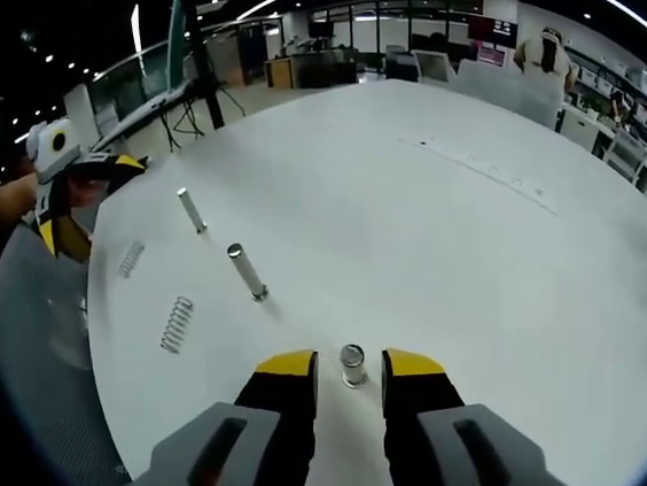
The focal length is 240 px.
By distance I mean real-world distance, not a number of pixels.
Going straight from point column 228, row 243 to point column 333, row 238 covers 4.5 in.
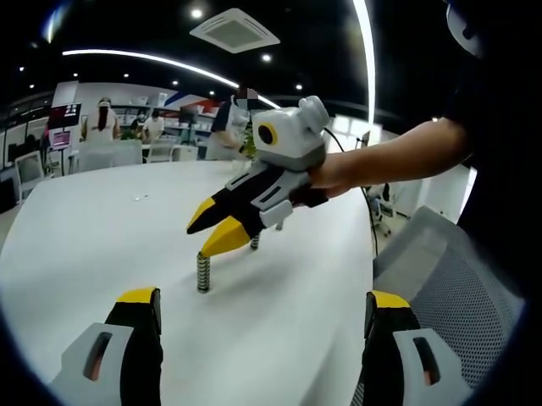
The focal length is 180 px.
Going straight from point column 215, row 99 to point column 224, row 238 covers 243.4 in.
